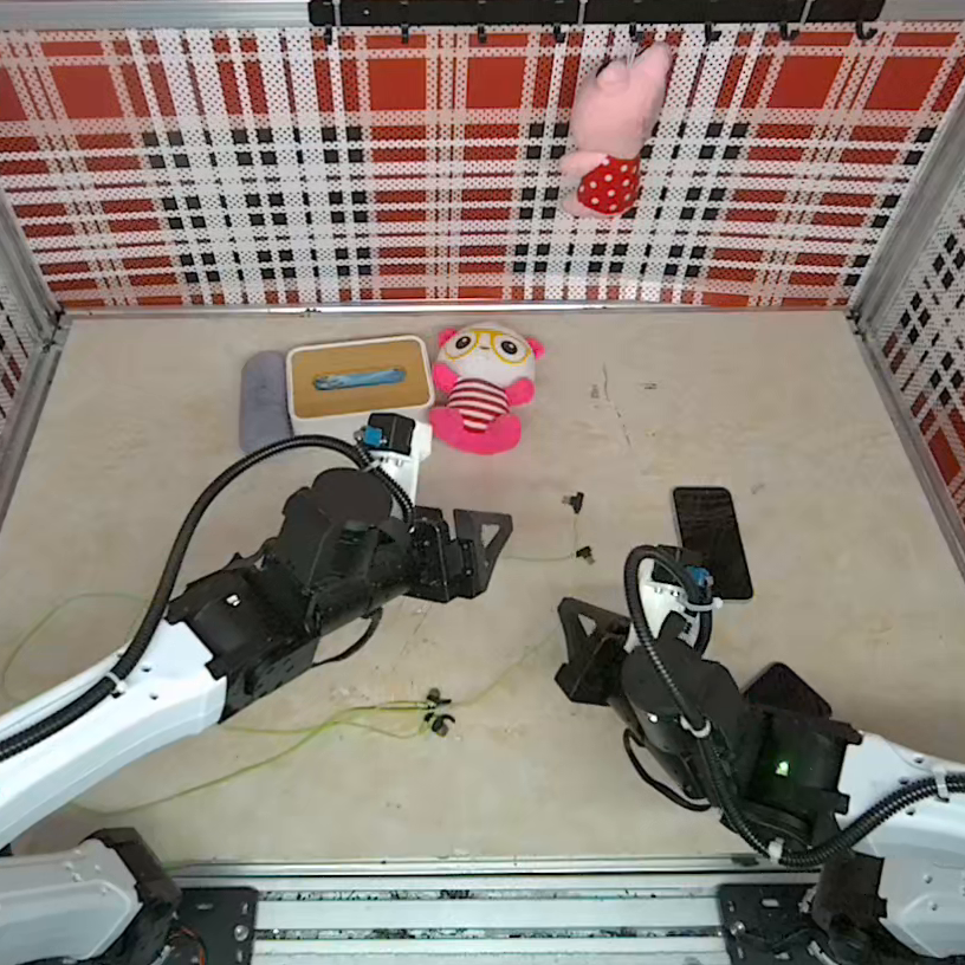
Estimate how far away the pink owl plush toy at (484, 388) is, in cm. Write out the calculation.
Endpoints: (435, 383), (534, 392)
Physical size ≈ 12.3 cm
Apparent size = √((534 − 435)² + (392 − 383)²) = 99 px
Focal length ≈ 870 px
Depth = focal length × physical size / apparent size = 870 × 12.3 / 99 = 108.1 cm
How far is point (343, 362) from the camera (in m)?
1.109
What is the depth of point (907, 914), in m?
0.607
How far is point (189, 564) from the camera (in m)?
0.599
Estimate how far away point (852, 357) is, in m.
1.194
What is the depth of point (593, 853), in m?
0.802
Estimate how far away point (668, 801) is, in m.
0.663
